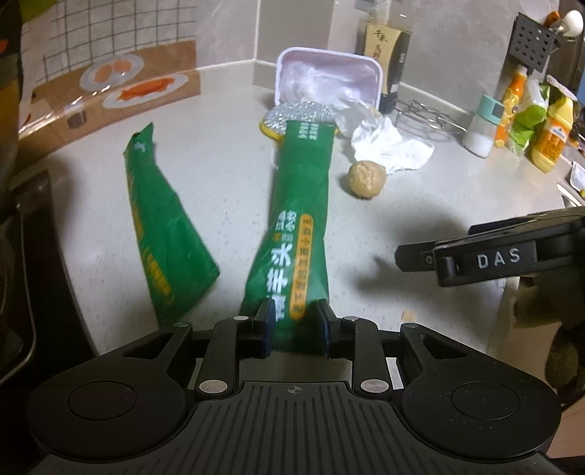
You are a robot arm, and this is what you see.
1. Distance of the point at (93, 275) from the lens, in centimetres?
17.2 cm
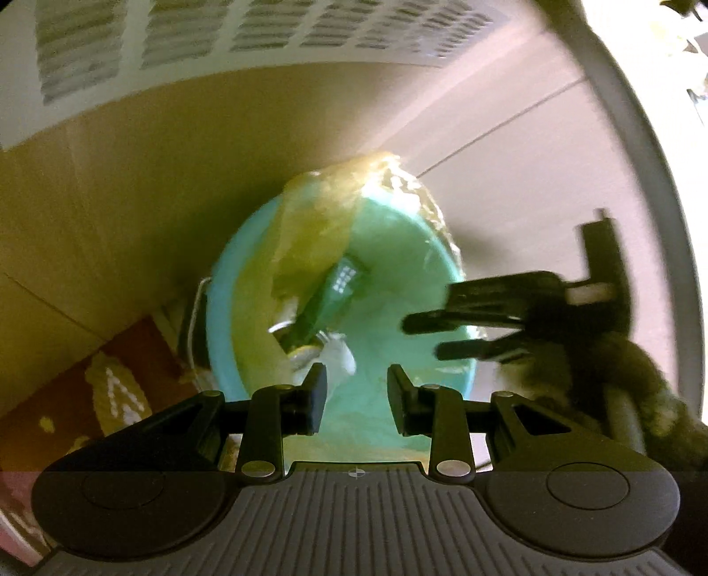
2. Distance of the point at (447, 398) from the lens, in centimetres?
9.5 cm
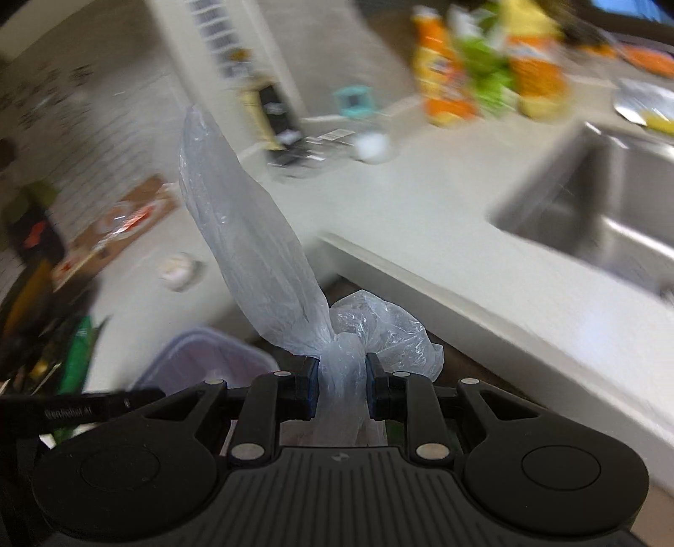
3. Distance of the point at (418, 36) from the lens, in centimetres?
41.3 cm
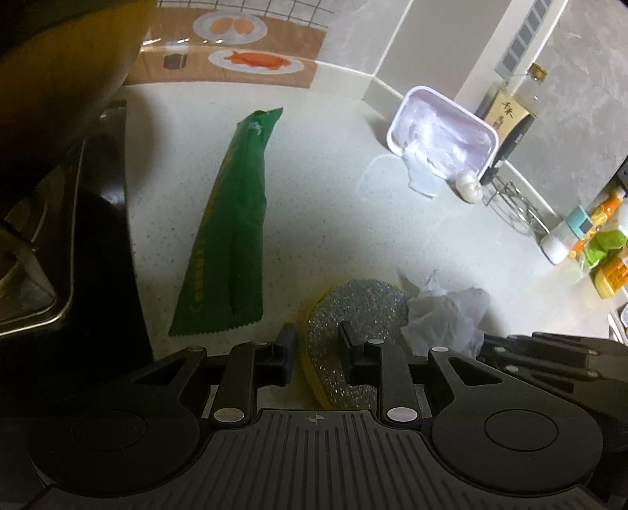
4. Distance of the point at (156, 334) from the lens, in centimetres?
14.5 cm
